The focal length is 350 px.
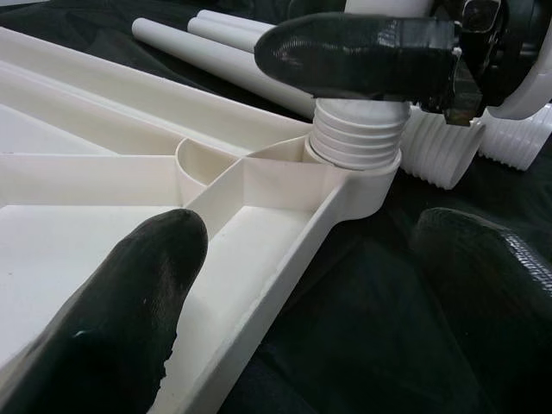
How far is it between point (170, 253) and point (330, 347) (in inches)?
3.56

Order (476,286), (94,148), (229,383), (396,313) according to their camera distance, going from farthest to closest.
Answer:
(94,148)
(396,313)
(229,383)
(476,286)

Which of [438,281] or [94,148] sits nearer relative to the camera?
[438,281]

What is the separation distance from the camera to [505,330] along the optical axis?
0.066m

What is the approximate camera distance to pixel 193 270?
0.300 ft

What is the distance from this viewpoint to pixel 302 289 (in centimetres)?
15.9

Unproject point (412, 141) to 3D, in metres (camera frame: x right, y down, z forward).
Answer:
(0.071, -0.035, 0.187)

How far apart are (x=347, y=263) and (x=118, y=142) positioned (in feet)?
0.513

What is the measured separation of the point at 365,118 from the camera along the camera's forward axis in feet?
0.467

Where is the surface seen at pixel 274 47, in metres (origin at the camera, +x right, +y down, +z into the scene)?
(-0.002, -0.062, 0.135)

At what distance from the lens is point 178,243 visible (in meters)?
0.080

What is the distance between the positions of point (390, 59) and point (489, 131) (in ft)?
0.414

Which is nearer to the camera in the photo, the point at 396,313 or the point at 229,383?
the point at 229,383

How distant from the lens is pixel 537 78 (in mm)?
125

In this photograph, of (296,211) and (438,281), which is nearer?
(438,281)

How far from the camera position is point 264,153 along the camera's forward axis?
0.175 metres

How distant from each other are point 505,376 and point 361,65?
0.103 metres

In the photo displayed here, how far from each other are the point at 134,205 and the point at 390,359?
13.8cm

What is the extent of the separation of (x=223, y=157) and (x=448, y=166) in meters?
0.117

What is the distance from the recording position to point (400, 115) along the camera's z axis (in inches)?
5.78

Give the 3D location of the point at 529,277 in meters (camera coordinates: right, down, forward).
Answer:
(0.045, 0.013, 0.063)

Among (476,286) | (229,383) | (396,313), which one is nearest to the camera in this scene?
(476,286)

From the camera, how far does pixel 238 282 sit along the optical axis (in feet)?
0.461
